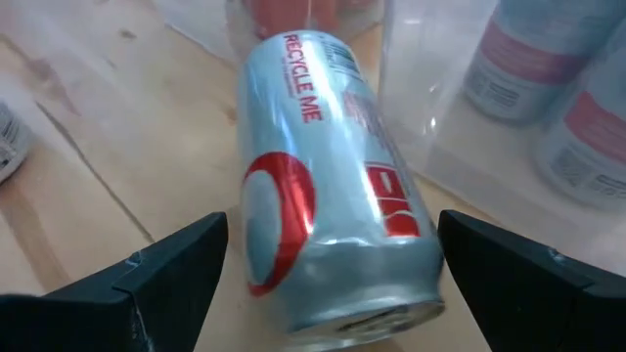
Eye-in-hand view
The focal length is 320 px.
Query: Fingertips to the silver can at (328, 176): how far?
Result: 2.7 cm
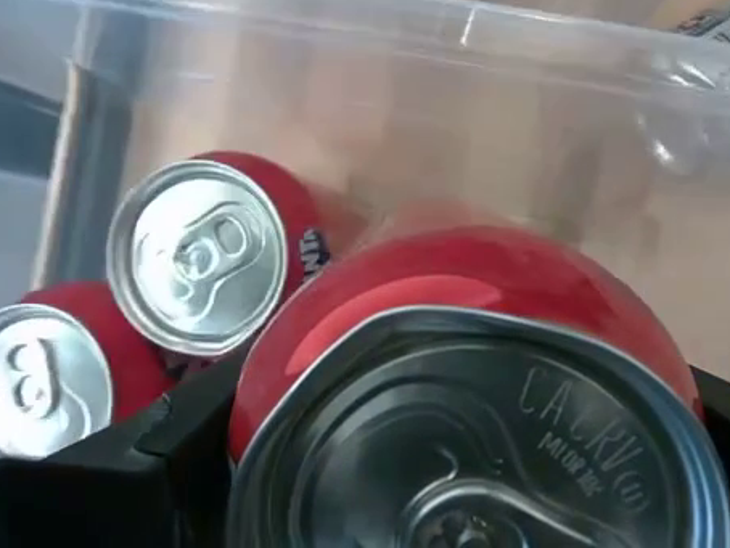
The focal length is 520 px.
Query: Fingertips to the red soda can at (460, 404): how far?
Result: 4.4 cm
